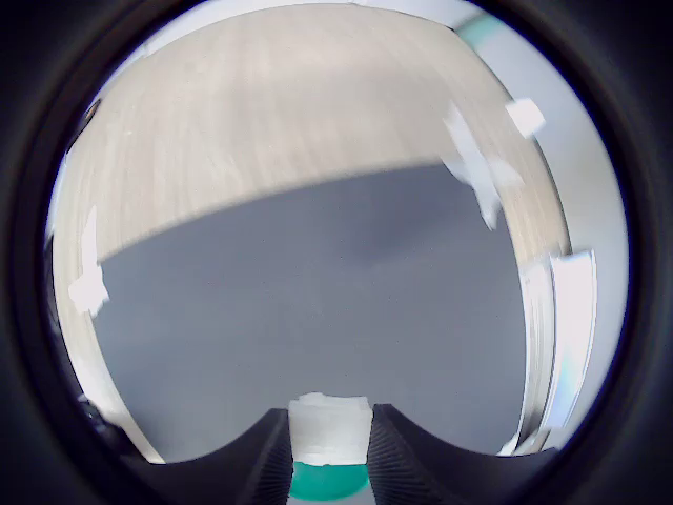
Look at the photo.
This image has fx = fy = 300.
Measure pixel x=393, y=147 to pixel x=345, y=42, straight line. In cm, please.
15 cm
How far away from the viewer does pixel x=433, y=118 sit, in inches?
9 in
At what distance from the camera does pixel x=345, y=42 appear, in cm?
21 cm
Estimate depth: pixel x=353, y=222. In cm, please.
20 cm
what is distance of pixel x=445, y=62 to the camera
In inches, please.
10 in
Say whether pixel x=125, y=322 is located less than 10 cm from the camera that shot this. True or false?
false
